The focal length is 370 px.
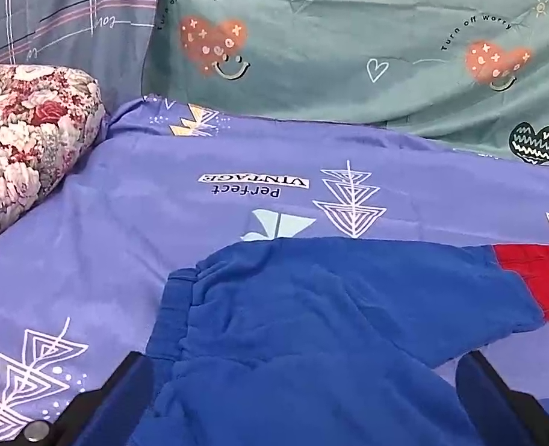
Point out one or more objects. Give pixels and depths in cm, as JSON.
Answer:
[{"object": "teal heart-print cloth", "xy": [394, 11], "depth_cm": 61.8}, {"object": "purple printed sheet", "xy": [123, 239], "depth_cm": 46.2}]

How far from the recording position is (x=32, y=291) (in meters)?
0.38

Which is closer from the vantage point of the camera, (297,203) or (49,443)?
(49,443)

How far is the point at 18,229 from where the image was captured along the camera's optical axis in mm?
476

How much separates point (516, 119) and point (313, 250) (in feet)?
2.03

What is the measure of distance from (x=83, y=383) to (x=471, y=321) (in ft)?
1.27

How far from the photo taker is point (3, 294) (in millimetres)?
360

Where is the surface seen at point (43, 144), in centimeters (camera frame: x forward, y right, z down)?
(53.8, -39.8, -13.9)

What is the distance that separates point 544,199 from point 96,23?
1.02 m

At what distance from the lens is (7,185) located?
1.529 feet

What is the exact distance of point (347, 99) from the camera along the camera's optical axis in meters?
0.72

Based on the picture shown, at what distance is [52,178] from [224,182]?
324 millimetres

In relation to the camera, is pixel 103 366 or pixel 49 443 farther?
pixel 103 366

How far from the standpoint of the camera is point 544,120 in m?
0.68

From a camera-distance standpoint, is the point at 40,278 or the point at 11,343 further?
the point at 40,278

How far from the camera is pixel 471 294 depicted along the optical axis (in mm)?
376

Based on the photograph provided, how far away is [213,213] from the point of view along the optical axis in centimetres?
51.4

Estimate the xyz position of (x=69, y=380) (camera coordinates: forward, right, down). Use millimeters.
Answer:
(275, -188, 136)
